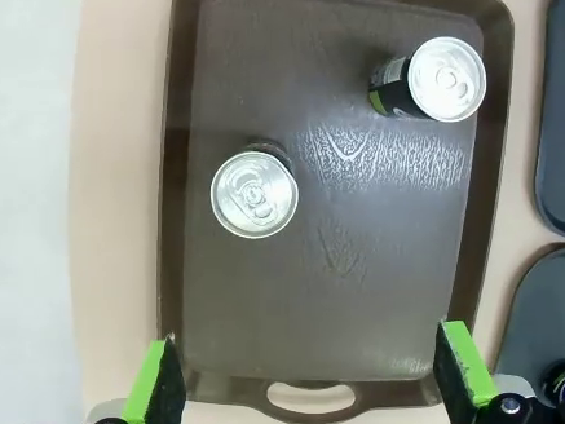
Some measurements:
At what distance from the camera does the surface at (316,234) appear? 403 mm
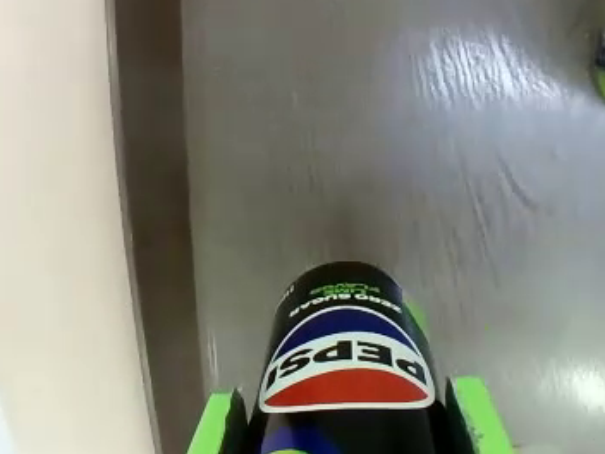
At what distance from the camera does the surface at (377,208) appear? 232 mm
